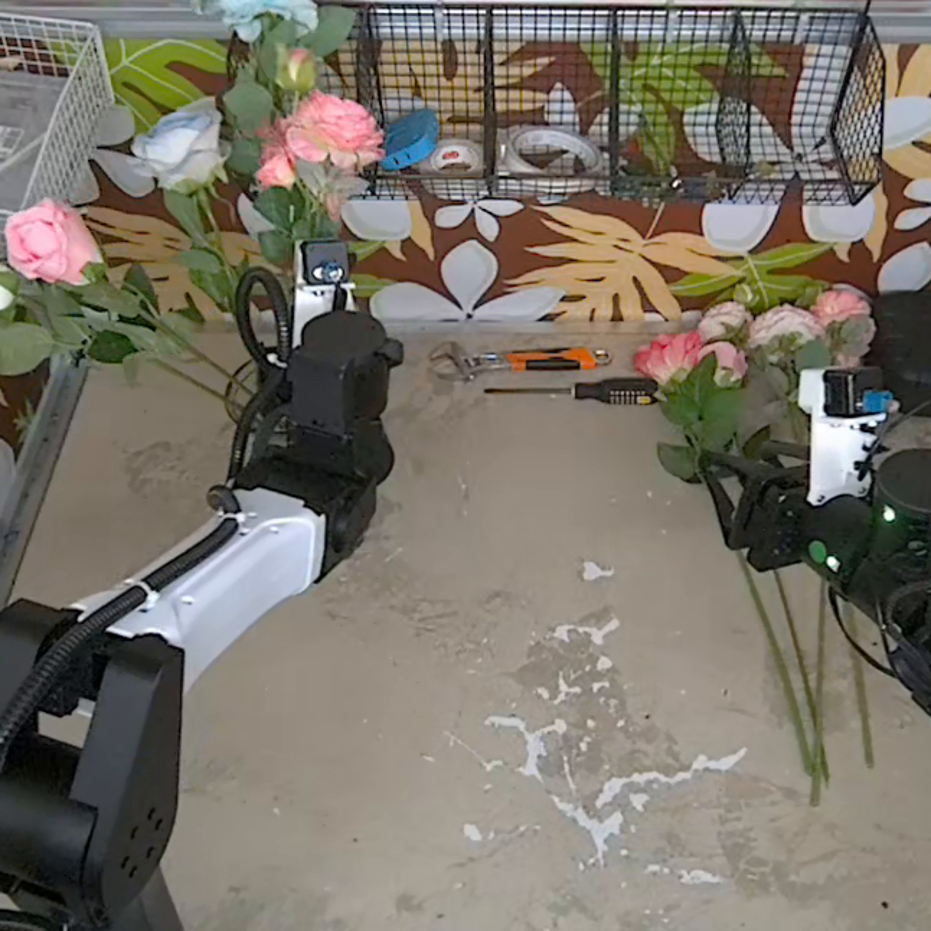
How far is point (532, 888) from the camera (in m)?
0.844
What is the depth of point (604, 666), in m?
0.963
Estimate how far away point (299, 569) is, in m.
0.647
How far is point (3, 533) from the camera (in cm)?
111.5
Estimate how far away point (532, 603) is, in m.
1.011
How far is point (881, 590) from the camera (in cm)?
66.0
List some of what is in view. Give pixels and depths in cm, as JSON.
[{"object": "single pink rose stem", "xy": [725, 326], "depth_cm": 118.0}, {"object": "black yellow screwdriver", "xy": [642, 391], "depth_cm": 114.2}, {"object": "orange black adjustable wrench", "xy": [446, 356], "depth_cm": 119.7}]
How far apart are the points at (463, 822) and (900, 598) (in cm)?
43.8
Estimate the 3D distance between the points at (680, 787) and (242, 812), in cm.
37.0
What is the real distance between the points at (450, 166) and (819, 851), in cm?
67.9
